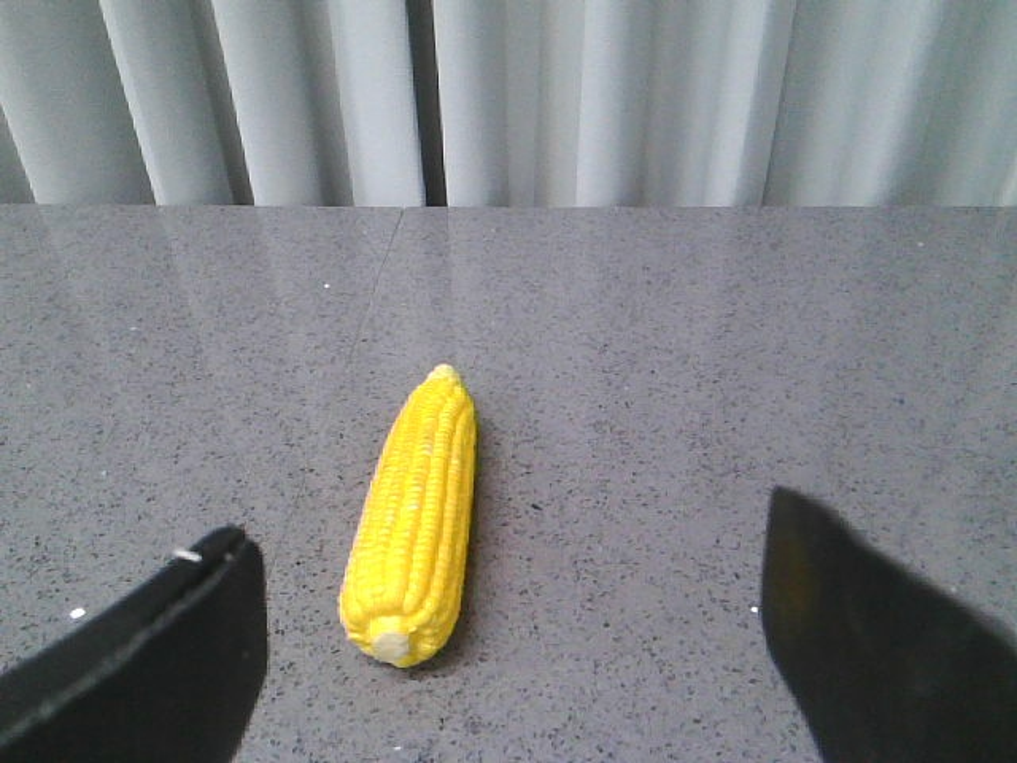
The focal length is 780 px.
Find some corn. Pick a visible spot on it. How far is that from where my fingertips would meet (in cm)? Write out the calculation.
Where the fingertips would meet: at (523, 577), depth ≈ 11.7 cm
Corn: at (401, 595), depth ≈ 29.9 cm
Forward = object depth − fingertip depth = 29.9 − 11.7 = 18.2 cm
Right of the fingertips ≈ -4.2 cm
Down from the fingertips ≈ 5.6 cm
Total distance = √(forward² + right² + down²) = √(18.2² + (-4.2)² + 5.6²) = 19.5 cm
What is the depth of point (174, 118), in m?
0.672
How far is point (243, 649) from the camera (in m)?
0.107
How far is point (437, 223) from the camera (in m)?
0.672
